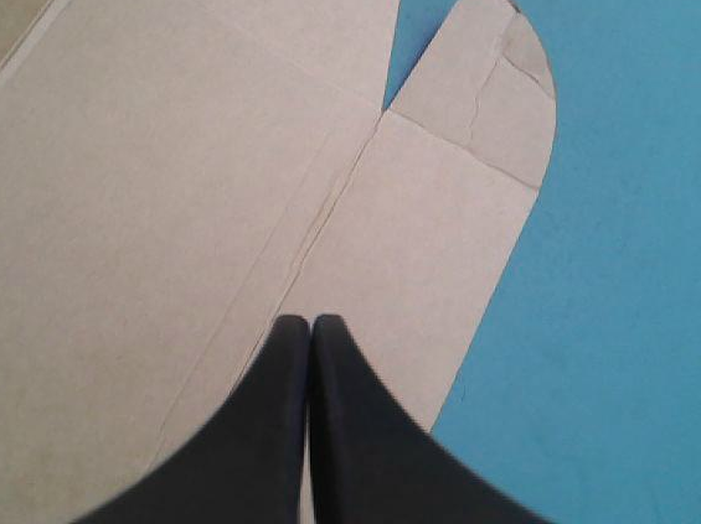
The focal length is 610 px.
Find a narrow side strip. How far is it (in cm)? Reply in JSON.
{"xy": [403, 252], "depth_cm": 33.5}
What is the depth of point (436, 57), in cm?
36.3
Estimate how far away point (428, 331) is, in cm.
32.7
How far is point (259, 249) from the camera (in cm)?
32.3
